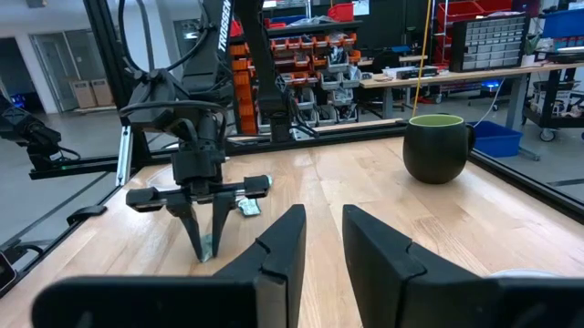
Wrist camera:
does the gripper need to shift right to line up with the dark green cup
yes

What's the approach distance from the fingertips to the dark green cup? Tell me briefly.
13.9 inches along the approach axis.

